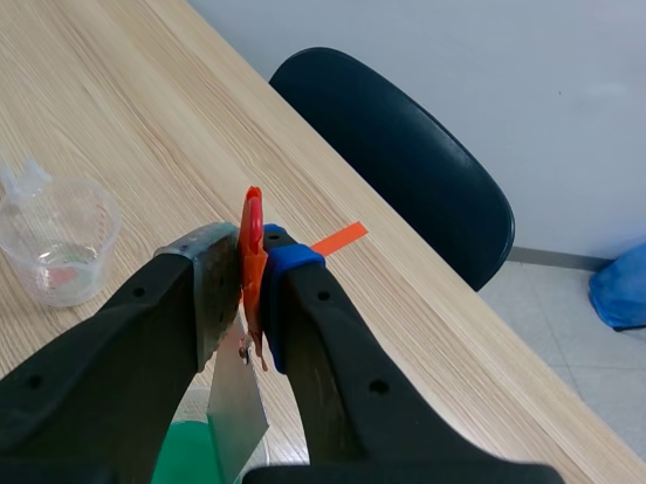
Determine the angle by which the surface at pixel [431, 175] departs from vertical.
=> 34°
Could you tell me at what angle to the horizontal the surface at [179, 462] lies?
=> 9°
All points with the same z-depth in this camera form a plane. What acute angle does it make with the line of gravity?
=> 48°
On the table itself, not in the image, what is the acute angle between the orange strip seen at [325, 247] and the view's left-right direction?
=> 41°
